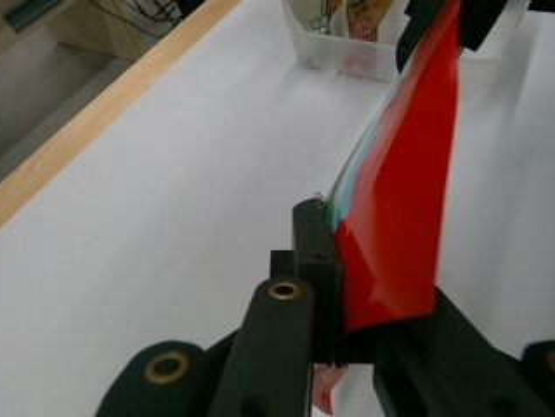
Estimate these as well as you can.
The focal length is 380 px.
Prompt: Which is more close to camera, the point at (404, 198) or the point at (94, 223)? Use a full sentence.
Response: Checking the point at (404, 198) against the point at (94, 223), the one with less depth is the point at (404, 198).

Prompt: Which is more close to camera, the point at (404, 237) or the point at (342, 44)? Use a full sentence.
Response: Checking the point at (404, 237) against the point at (342, 44), the one with less depth is the point at (404, 237).

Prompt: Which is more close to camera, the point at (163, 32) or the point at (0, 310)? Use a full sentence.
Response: Checking the point at (163, 32) against the point at (0, 310), the one with less depth is the point at (0, 310).

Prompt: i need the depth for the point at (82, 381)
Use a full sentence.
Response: As far as I can tell, the point at (82, 381) is 27.7 cm from the camera.

